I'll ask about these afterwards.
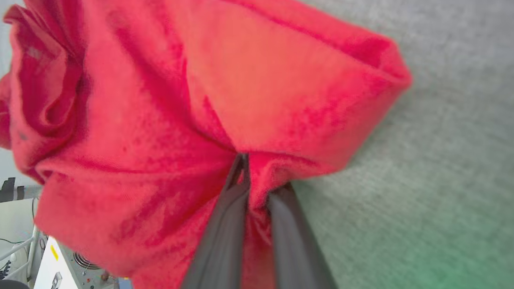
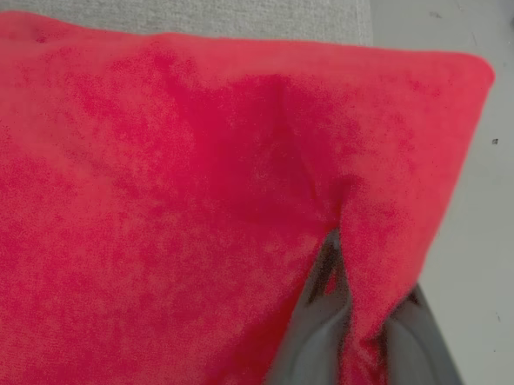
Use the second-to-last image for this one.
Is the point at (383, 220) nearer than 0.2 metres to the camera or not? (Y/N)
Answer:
Y
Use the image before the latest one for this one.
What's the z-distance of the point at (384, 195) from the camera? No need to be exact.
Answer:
0.07 metres
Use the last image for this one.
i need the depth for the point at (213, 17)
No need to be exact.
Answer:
0.19 metres
